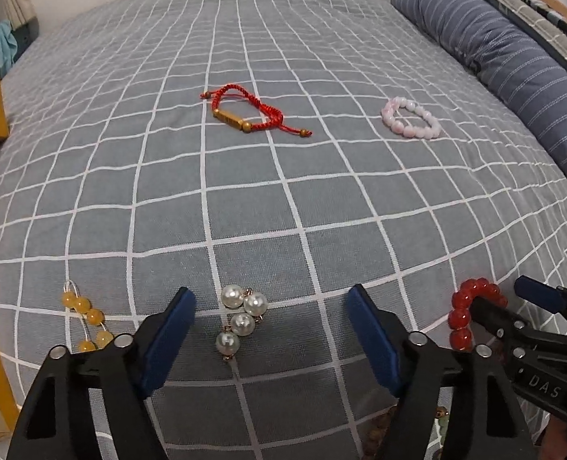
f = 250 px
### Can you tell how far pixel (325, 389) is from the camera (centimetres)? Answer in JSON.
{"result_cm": 10.4}

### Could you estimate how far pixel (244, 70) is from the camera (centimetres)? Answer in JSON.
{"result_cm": 24.3}

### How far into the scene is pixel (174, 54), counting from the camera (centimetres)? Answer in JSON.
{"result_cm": 26.9}

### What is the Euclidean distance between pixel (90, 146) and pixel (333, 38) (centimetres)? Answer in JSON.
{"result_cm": 43.6}

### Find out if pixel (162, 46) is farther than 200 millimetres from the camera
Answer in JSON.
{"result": true}

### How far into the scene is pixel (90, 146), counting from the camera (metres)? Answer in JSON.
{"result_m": 0.161}

